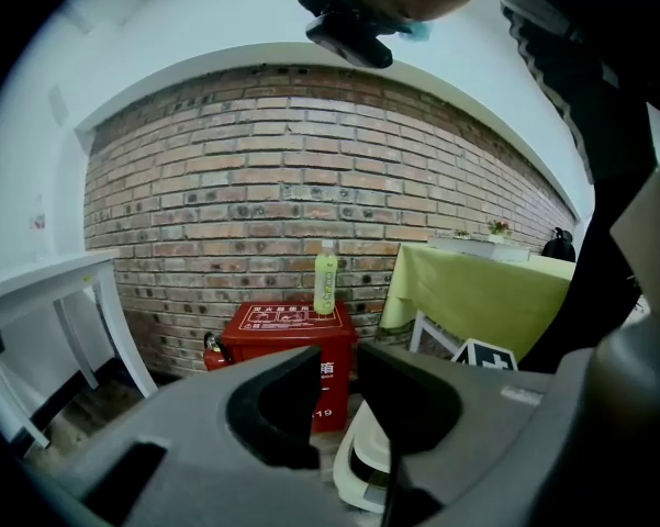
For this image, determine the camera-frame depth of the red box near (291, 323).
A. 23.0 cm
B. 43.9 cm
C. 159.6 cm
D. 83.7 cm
B.
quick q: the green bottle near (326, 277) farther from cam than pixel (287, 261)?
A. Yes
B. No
B.
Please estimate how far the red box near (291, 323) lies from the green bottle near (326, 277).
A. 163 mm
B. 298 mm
A.
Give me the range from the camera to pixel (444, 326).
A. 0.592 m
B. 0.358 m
B.
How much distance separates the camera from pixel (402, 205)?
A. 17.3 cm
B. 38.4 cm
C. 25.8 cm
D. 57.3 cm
D.
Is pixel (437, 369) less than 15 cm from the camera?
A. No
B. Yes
B.
